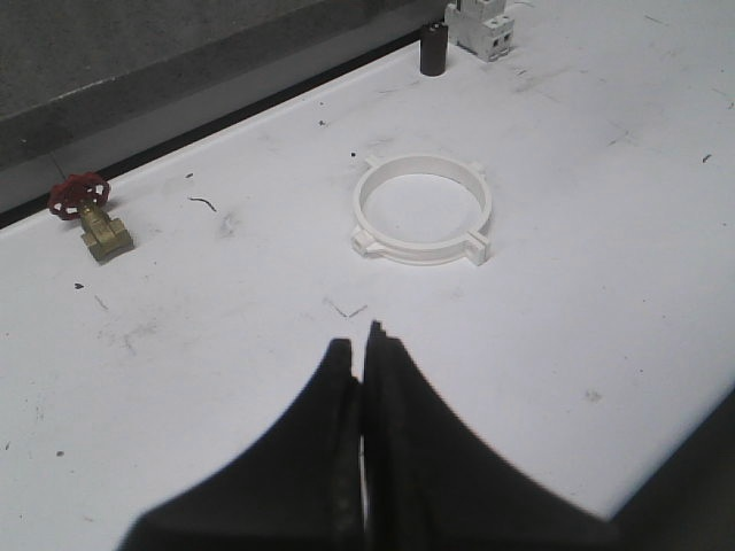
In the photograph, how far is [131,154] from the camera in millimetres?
562

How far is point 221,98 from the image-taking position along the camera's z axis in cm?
58.4

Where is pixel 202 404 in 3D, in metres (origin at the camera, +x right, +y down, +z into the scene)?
(-0.114, 0.106, 0.389)

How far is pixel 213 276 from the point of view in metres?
0.464

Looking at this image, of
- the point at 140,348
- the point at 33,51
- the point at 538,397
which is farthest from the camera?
the point at 33,51

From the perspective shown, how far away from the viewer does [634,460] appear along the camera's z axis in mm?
350

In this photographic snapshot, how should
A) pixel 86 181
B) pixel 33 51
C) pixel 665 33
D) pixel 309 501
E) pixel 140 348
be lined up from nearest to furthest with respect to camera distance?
pixel 309 501, pixel 140 348, pixel 86 181, pixel 33 51, pixel 665 33

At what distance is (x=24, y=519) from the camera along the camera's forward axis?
343mm

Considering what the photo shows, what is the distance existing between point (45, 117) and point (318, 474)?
0.508 metres

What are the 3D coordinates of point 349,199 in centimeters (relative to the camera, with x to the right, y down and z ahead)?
(-1.7, -4.7, 52.0)

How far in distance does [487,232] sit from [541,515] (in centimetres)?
43.2

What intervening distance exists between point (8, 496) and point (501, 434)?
0.312 m

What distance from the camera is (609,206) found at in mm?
497

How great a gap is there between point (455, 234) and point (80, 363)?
0.308 metres

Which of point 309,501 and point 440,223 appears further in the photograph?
point 440,223

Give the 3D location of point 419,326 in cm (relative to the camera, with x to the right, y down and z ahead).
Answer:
(3.9, 5.8, 42.3)

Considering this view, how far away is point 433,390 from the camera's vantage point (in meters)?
0.098

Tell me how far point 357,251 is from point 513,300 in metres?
0.133

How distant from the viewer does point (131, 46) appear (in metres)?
0.526

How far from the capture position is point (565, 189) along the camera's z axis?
51.3cm

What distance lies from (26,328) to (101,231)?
9.3 cm

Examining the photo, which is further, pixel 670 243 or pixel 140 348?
pixel 670 243

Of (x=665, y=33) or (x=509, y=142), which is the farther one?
(x=665, y=33)
